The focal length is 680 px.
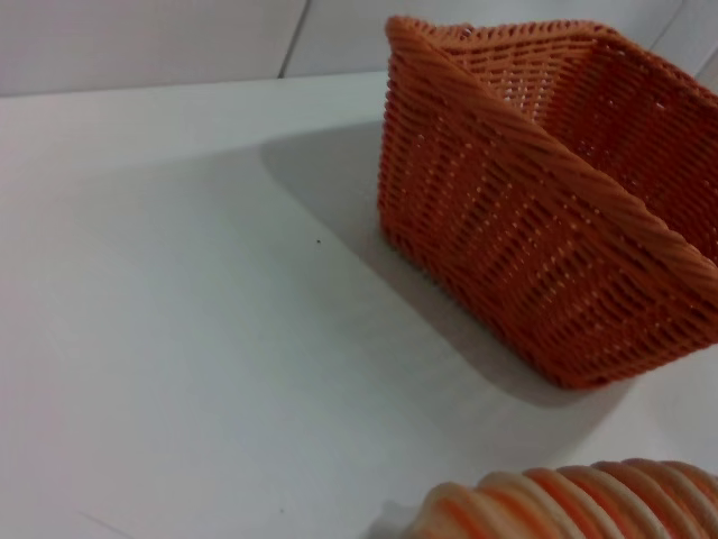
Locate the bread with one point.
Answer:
[583,503]

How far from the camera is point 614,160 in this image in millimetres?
489

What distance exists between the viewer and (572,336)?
0.284m

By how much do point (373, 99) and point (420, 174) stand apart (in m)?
0.179

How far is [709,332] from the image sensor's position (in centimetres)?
24.6

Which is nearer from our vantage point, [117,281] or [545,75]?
[117,281]

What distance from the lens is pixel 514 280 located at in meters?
0.293

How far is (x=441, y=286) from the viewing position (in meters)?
0.333

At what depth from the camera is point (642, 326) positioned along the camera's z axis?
259 mm

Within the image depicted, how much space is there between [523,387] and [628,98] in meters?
0.265

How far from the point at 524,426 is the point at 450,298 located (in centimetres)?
7.3

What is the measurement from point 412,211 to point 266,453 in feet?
0.463

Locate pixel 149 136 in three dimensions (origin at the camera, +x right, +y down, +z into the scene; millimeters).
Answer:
(-96, -65, 326)

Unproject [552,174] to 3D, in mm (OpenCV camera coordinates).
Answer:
(74, -36, 254)

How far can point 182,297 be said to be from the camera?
0.259 meters

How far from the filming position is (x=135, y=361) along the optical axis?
0.751ft

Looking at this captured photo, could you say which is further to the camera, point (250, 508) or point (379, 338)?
point (379, 338)

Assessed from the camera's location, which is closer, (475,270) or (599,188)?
(599,188)

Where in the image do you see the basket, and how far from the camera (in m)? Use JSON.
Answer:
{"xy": [527, 224], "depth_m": 0.275}
